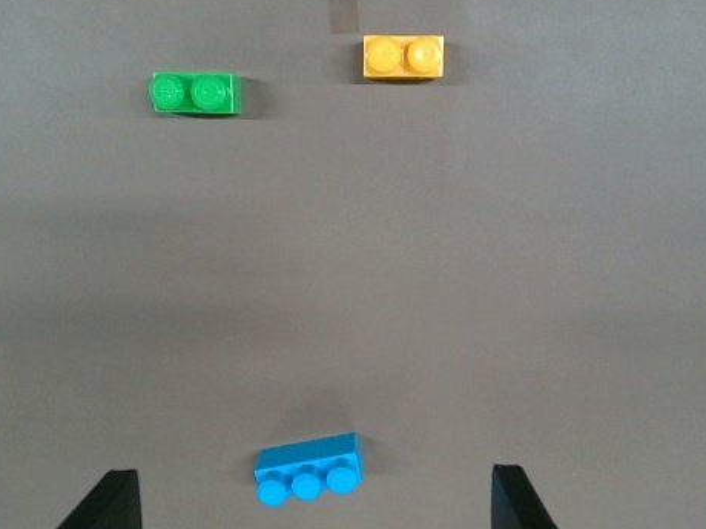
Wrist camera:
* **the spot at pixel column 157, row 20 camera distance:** 19.1 inches
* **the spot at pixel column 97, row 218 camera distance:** 20.7 inches
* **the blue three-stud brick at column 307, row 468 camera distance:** 21.5 inches
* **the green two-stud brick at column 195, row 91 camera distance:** 17.9 inches
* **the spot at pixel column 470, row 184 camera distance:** 20.4 inches
